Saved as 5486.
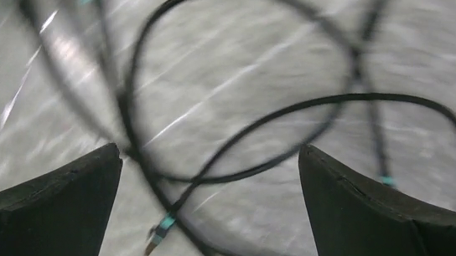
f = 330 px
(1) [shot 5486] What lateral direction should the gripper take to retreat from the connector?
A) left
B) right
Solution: B)
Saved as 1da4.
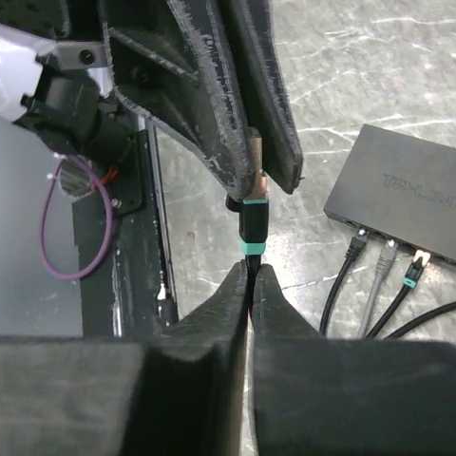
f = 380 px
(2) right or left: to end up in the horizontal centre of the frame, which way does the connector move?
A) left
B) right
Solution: A)
